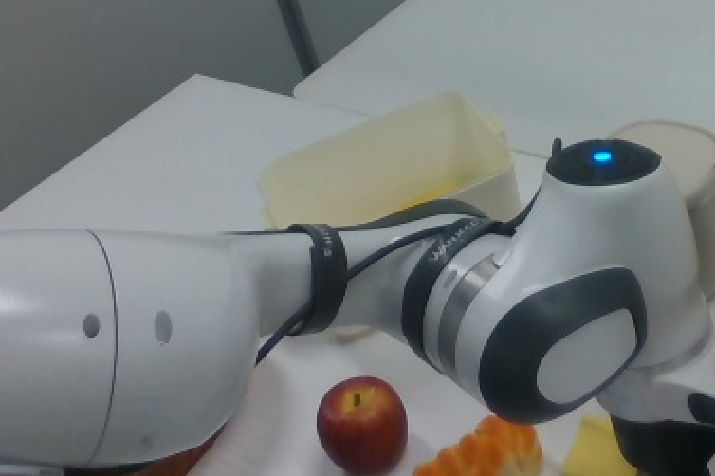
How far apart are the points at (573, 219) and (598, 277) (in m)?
0.037
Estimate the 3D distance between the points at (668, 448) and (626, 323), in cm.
13.8
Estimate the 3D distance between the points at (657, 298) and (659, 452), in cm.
13.0
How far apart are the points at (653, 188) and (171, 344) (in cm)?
29.3
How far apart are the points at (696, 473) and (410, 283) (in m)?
0.238
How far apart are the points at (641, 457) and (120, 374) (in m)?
0.392
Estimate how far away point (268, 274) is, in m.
0.652
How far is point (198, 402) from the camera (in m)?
0.525
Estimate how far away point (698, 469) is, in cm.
76.6
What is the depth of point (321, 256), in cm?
68.6
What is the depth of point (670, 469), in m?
0.763
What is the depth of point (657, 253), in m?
0.680
